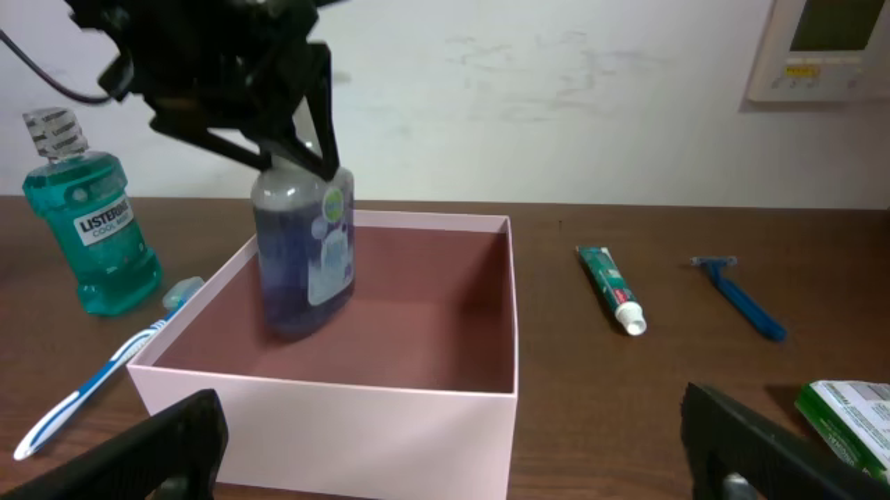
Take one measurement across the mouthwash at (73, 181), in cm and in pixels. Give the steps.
Actual size ≈ 17.8 cm
Edges: (37, 110), (137, 304)
Size in the image = √((137 − 37)² + (304 − 110)²) = 218 px
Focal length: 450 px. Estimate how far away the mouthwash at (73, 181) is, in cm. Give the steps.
Distance from the camera = focal length × actual size / size in the image = 450 × 17.8 / 218 = 36.7 cm
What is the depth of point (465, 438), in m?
0.219
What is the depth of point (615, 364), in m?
0.350
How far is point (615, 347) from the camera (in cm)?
36.7
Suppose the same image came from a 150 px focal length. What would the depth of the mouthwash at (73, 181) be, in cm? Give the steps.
Distance from the camera = focal length × actual size / size in the image = 150 × 17.8 / 218 = 12.2 cm
